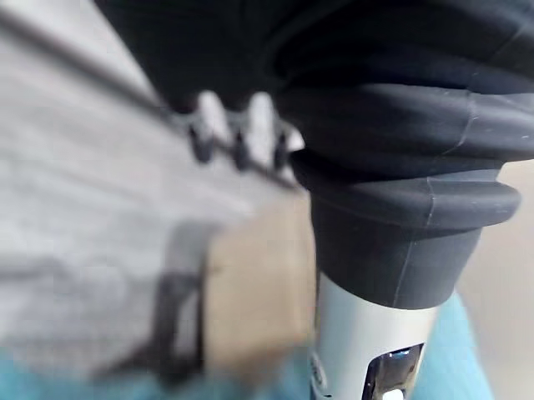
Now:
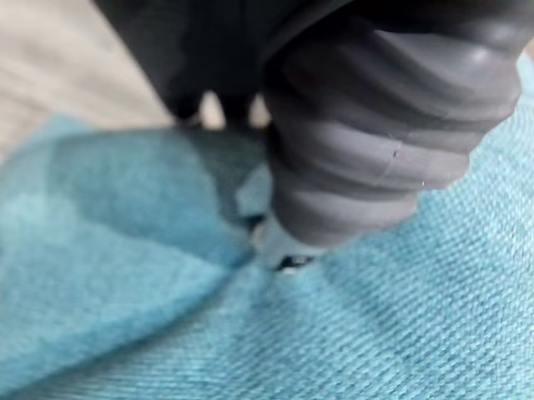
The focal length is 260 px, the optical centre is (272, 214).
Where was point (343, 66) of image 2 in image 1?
out of view
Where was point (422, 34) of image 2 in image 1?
out of view
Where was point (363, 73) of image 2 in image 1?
out of view
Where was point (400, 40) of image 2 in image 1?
out of view
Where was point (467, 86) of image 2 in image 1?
out of view
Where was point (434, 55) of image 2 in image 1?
out of view
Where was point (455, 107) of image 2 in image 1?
out of view
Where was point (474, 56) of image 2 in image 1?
out of view
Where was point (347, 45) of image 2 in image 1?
out of view
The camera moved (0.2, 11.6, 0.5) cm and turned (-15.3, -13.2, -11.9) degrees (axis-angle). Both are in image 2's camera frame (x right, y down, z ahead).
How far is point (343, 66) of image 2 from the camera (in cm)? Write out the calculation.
Match in image 1: out of view, so can't triangulate
Depth ~ 5.8 cm
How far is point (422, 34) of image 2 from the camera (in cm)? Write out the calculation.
Match in image 1: out of view, so can't triangulate
Depth ~ 5.2 cm
